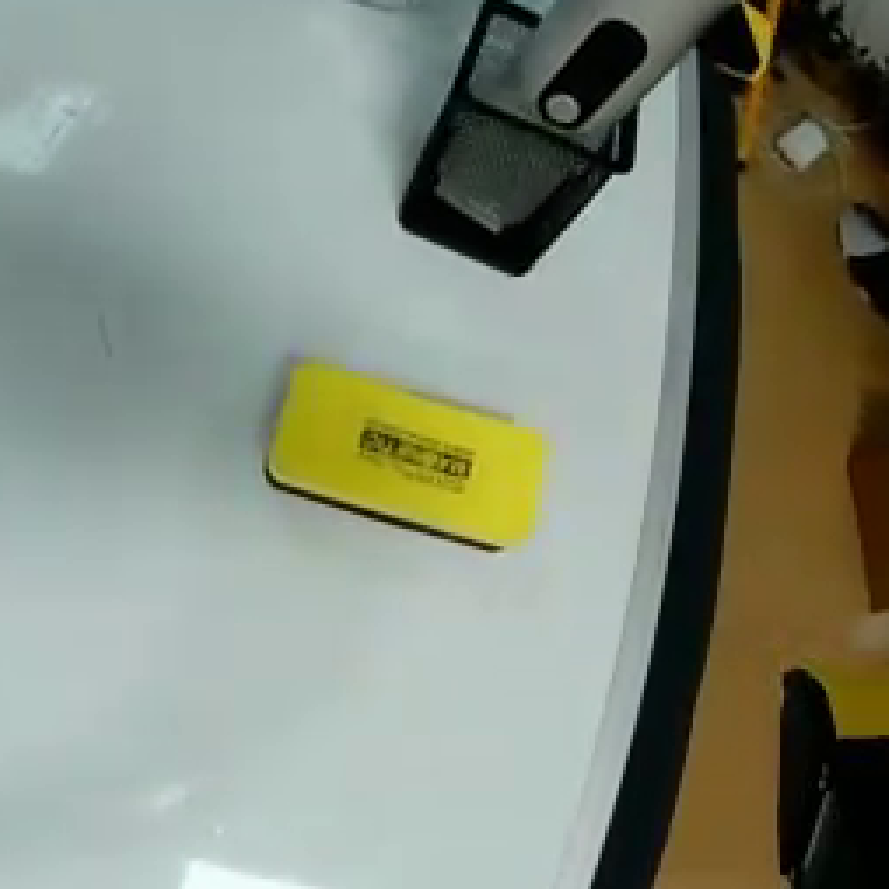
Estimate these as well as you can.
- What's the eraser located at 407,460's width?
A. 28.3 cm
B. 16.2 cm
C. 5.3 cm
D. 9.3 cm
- C
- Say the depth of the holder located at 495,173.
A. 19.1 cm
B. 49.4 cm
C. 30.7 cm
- C
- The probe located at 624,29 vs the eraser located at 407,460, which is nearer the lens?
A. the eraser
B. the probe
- B
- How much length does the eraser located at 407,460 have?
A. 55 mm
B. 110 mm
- B
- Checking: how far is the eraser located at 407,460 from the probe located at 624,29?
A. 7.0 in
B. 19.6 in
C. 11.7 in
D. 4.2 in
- A
